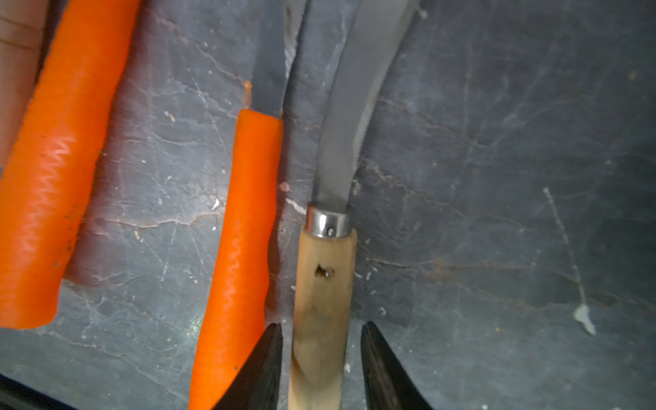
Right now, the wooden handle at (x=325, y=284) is 1.2 in from the gripper tips.
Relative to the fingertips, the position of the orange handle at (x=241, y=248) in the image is higher.
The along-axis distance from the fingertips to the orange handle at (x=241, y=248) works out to 0.2 in.
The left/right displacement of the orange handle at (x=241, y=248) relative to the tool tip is 1.2 in to the left.
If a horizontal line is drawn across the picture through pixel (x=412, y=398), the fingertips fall above it.
